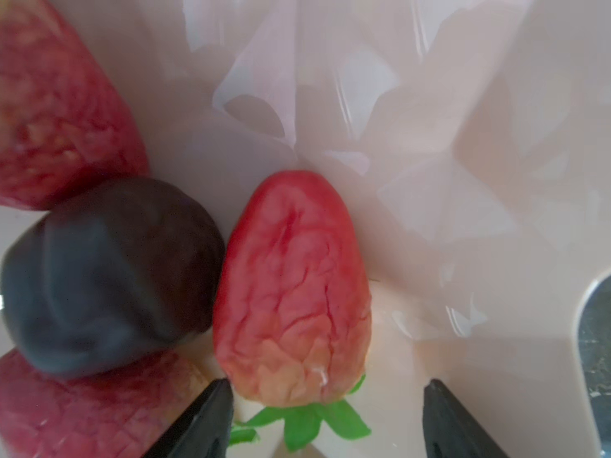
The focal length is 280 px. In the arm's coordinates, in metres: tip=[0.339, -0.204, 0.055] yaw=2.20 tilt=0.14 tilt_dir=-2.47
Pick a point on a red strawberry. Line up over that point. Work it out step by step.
Red strawberry: at (291, 291)
Going straight down, the gripper lands at: (321, 400)
Error right in the picture ~ -0.009 m
Error up in the picture ~ 0.039 m
Picture right, in the arm's axes = (cos(yaw), sin(yaw)) = (cos(2.20), sin(2.20)) = (-0.589, 0.808)
Picture up, in the arm's axes = (-sin(yaw), cos(yaw)) = (-0.808, -0.589)
Move = error right * picture right + error up * picture up = -0.009 * (-0.589, 0.808) + 0.039 * (-0.808, -0.589) = (-0.026, -0.030) m
Target = tip + move = (0.339, -0.204) + (-0.026, -0.030) = (0.313, -0.234) m
Length of the move = sqrt((-0.026)**2 + (-0.030)**2) = 0.040 m
Already lined up (within 0.02 m)? 0.040 >= 0.02, so no
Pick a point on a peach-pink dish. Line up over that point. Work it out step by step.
Peach-pink dish: at (502, 205)
Going straight down, the gripper lands at: (321, 400)
Error right in the picture ~ 0.050 m
Error up in the picture ~ 0.062 m
Picture right, in the arm's axes = (cos(yaw), sin(yaw)) = (cos(2.20), sin(2.20)) = (-0.589, 0.808)
Picture up, in the arm's axes = (-sin(yaw), cos(yaw)) = (-0.808, -0.589)
Move = error right * picture right + error up * picture up = 0.050 * (-0.589, 0.808) + 0.062 * (-0.808, -0.589) = (-0.080, 0.004) m
Target = tip + move = (0.339, -0.204) + (-0.080, 0.004) = (0.259, -0.200) m
Length of the move = sqrt((-0.080)**2 + 0.004**2) = 0.080 m
Already lined up (within 0.02 m)? 0.080 >= 0.02, so no
